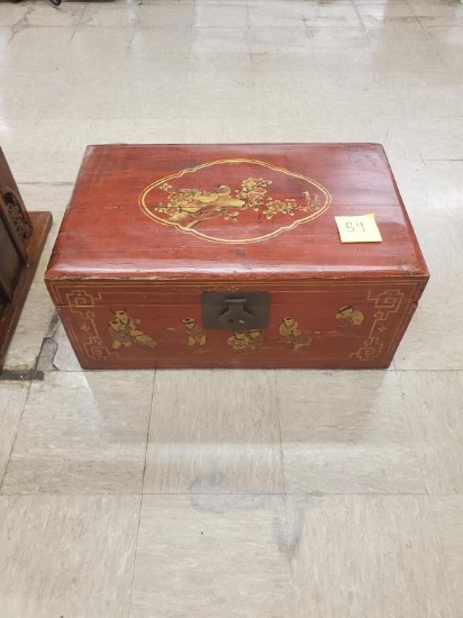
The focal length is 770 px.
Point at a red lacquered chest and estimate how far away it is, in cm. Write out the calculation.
Pixel: (235, 258)
Endpoints: (53, 258), (424, 262)
Span in pixels = √((424 − 53)² + (262 − 258)²) = 371 px
Real span ≈ 68.6 cm
Depth = focal length × real span ÷ span in pixels = 770 × 68.6 ÷ 371 = 142.4 cm
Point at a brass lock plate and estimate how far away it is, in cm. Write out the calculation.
Pixel: (235, 310)
Endpoints: (202, 310), (269, 310)
Span in pixels = 269 − 202 = 67 px
Real span ≈ 12.0 cm
Depth = focal length × real span ÷ span in pixels = 770 × 12.0 ÷ 67 = 137.9 cm
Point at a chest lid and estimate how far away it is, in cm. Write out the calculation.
Pixel: (232, 215)
Endpoints: (63, 221), (404, 211)
Span in pixels = √((404 − 63)² + (221 − 211)²) = 341 px
Real span ≈ 63.6 cm
Depth = focal length × real span ÷ span in pixels = 770 × 63.6 ÷ 341 = 143.6 cm
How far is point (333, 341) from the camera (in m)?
1.472
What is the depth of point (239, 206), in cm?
144.2
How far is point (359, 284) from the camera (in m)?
1.346
